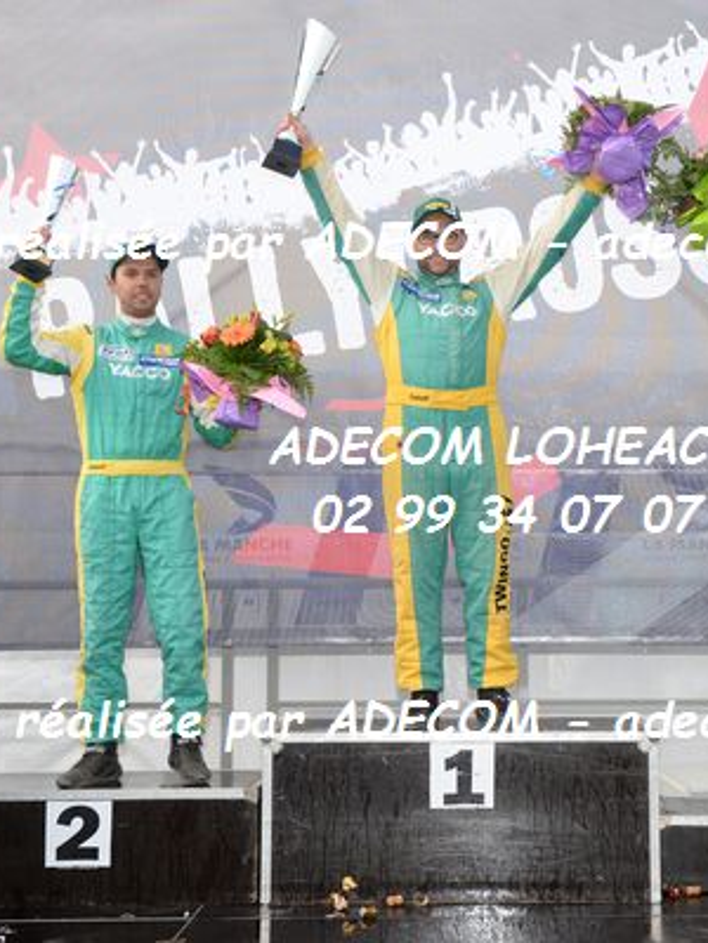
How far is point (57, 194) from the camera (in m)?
4.69
